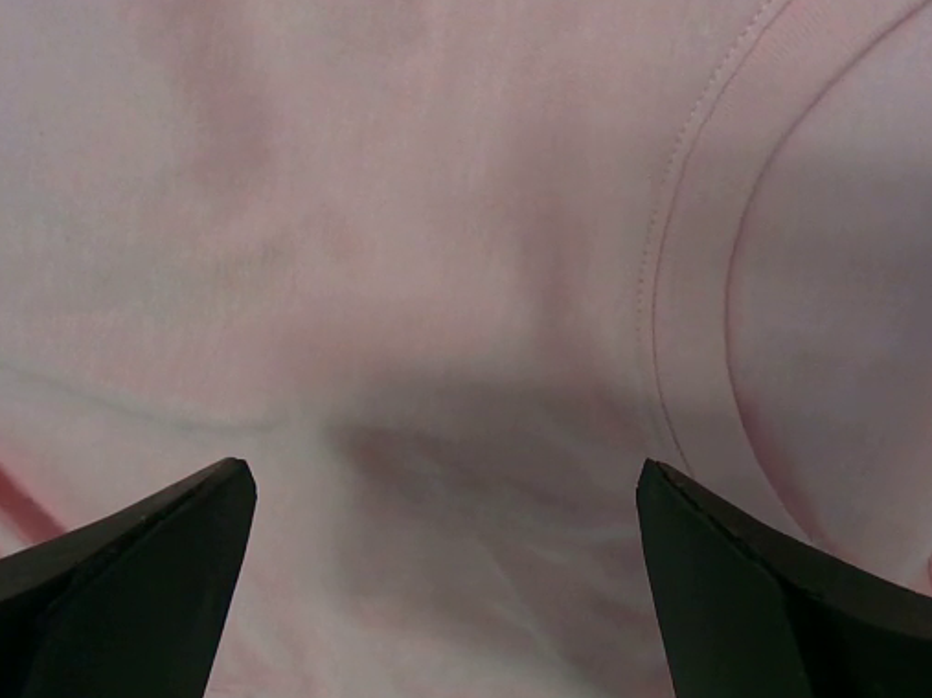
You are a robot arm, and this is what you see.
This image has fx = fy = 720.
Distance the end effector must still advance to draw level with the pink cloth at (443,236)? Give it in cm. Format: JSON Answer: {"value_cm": 5.2}
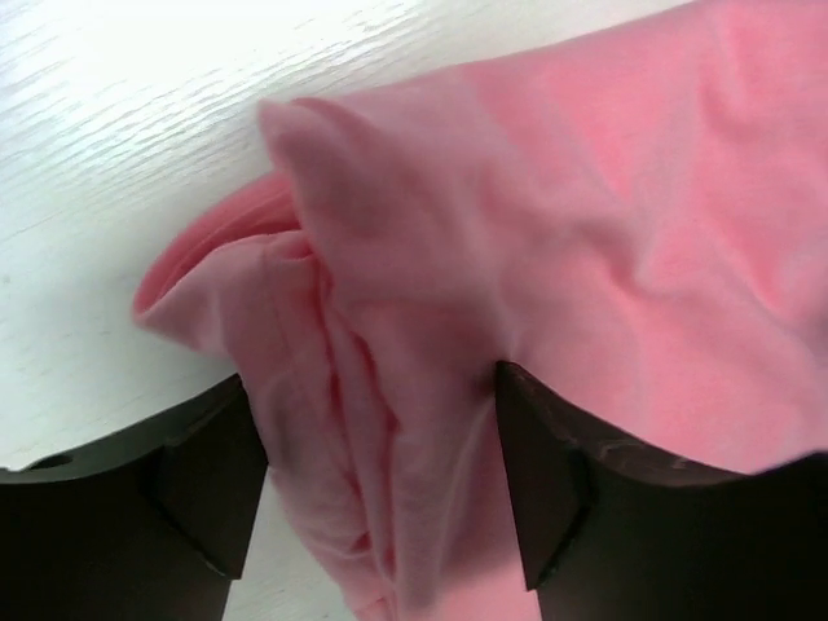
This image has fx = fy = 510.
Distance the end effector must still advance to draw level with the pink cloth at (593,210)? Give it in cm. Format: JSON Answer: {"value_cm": 2.6}
